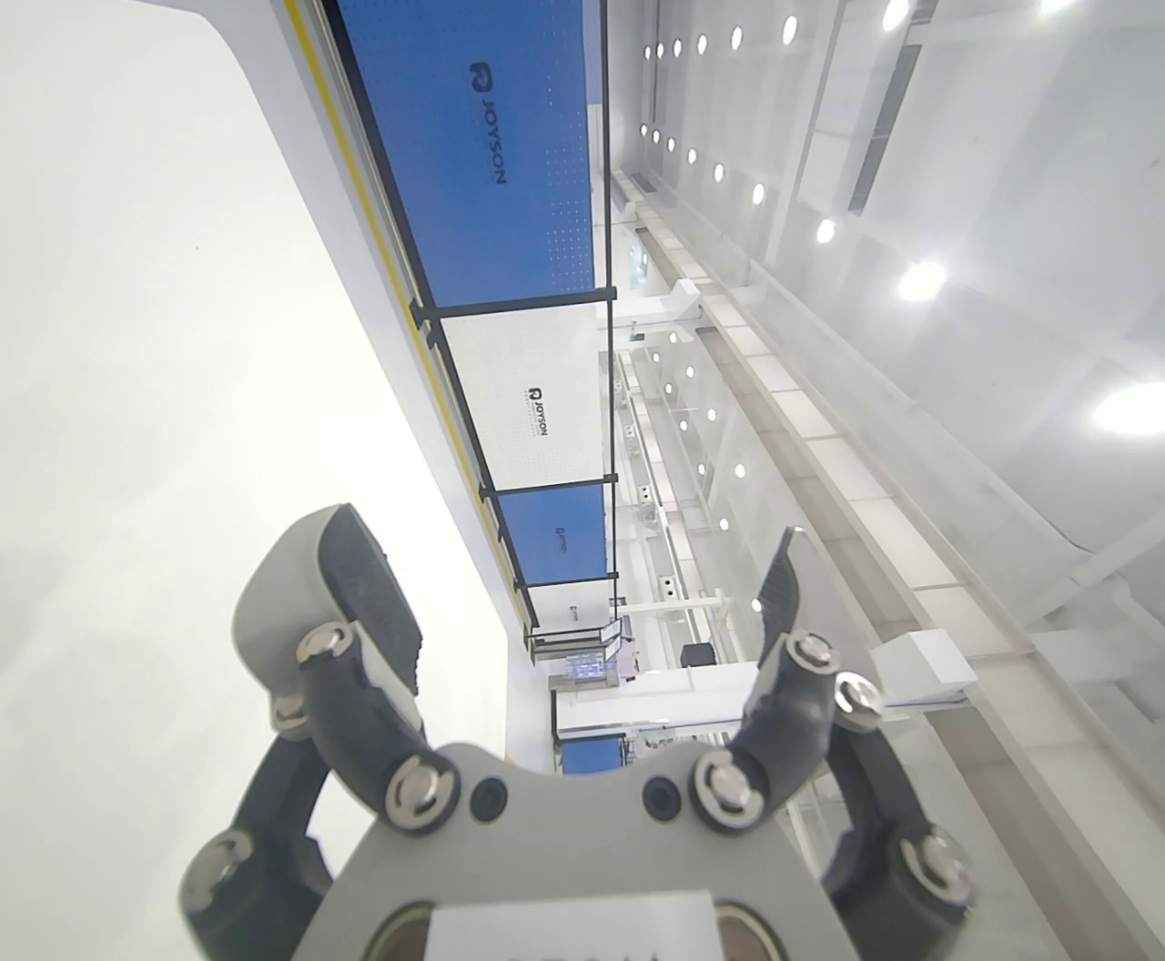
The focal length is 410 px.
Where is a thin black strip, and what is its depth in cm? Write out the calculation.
Position in the image: (596, 295)
Edge pixels: (422, 315), (616, 293)
Apparent size = sqrt((616 - 422)^2 + (315 - 293)^2) = 195 px
Physical size: about 98.5 cm
Distance = focal length * physical size / apparent size = 410 * 98.5 / 195 = 207.1 cm
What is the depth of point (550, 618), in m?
4.027
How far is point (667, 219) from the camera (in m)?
6.716
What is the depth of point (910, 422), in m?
3.330
